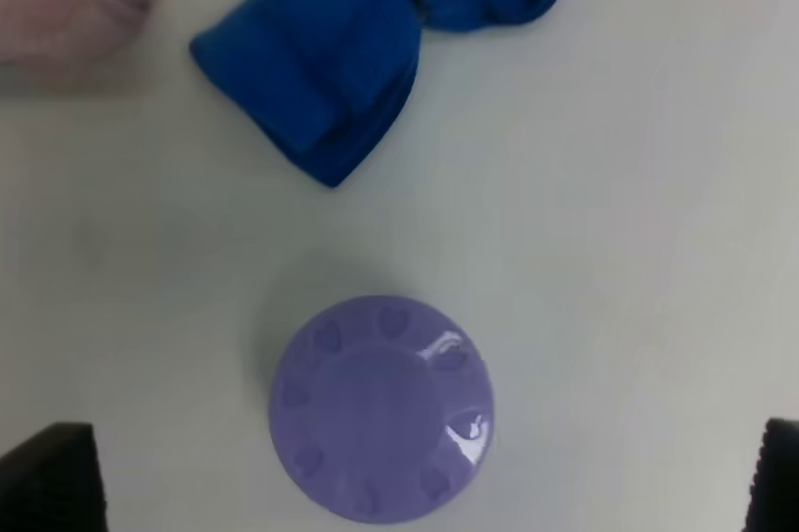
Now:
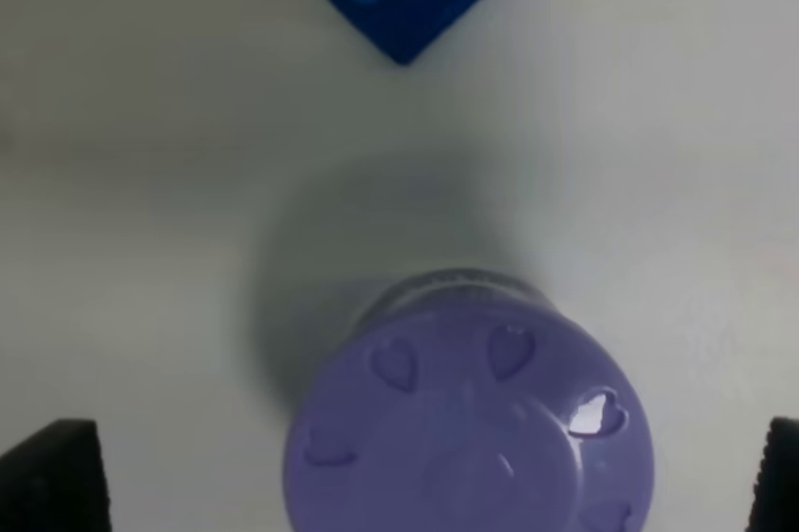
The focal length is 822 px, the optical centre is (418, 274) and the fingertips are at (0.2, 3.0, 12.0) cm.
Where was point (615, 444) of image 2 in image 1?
[463, 373]
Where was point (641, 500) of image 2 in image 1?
[486, 411]
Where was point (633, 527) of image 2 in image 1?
[484, 432]
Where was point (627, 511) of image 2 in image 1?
[477, 418]
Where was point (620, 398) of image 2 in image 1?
[463, 345]
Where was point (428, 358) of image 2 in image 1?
[347, 329]
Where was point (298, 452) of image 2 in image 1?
[278, 400]
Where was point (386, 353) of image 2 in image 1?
[322, 331]
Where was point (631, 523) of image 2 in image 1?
[482, 429]
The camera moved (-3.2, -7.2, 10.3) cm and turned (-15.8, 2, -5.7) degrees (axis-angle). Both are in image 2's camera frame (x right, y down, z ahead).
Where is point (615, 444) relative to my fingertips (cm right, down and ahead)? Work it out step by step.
In image 1: (463, 373)
Lens distortion: small
Corrected for the turn = (463, 373) rotated by (15.8, -2, 5.7) degrees = (436, 148)
Shift in y = 148 − 444 = -296 px
Pixels from centre = 148 − 274 = -126 px
Depth = (focal length × move down − pixels from centre × move ahead) / shift = (822 × (-7.2) − (-126) × 10.3) / (-296) = (-5918.4 − (-1297.8)) / (-296) = -4620.6 / (-296) = 15.6 cm
Right of the camera = (x − centre x) × depth / focal length = (615 − 418) × 15.6 / 822 = 3.7 cm
Down from the camera = (y − centre y) × depth / focal length = (444 − 274) × 15.6 / 822 = 3.2 cm
Offset = (right, down, depth) − fingertips = (3.7, 3.2, 15.6) − (0.2, 3.0, 12.0) = (3.5, 0.2, 3.6) cm
Between the fingers? no
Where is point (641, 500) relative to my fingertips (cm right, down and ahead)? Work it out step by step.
In image 1: (486, 411)
Lens distortion: small
Corrected for the turn = (486, 411) rotated by (15.8, -2, 5.7) degrees = (454, 188)
Shift in y = 188 − 500 = -312 px
Pixels from centre = 188 − 274 = -86 px
Depth = (focal length × move down − pixels from centre × move ahead) / shift = (822 × (-7.2) − (-86) × 10.3) / (-312) = (-5918.4 − (-885.8)) / (-312) = -5032.6 / (-312) = 16.1 cm
Right of the camera = (x − centre x) × depth / focal length = (641 − 418) × 16.1 / 822 = 4.4 cm
Down from the camera = (y − centre y) × depth / focal length = (500 − 274) × 16.1 / 822 = 4.4 cm
Offset = (right, down, depth) − fingertips = (4.4, 4.4, 16.1) − (0.2, 3.0, 12.0) = (4.2, 1.4, 4.1) cm
Between the fingers? no
